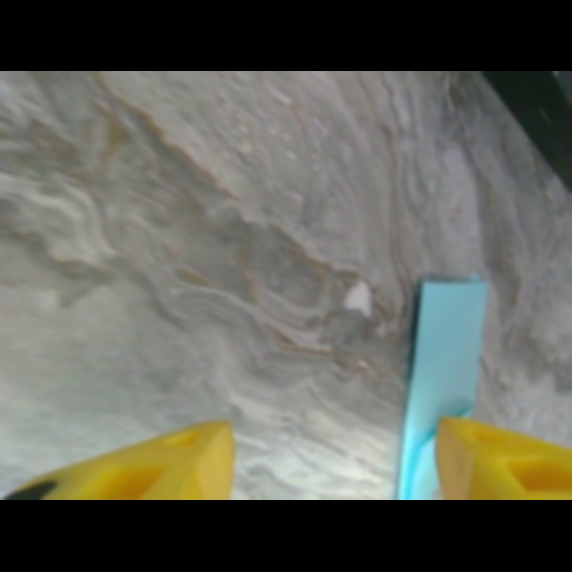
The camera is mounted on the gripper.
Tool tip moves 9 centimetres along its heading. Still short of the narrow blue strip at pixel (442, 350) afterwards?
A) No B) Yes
B
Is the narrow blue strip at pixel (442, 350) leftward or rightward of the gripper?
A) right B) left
A
